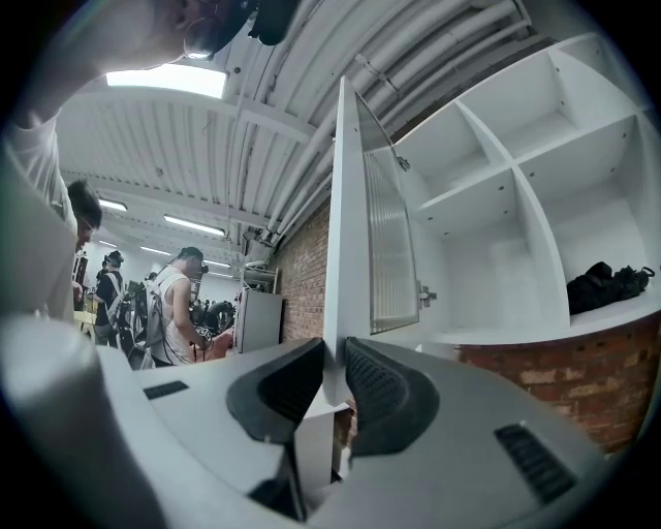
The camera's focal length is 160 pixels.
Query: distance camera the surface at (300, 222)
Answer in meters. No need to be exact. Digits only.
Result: 2.3
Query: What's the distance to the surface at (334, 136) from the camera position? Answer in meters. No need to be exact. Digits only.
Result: 1.3
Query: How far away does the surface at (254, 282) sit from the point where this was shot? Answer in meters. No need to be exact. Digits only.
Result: 2.8
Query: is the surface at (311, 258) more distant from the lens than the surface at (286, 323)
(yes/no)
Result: No
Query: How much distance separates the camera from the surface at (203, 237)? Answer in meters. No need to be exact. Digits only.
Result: 3.3
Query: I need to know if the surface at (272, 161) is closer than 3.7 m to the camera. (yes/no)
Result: Yes
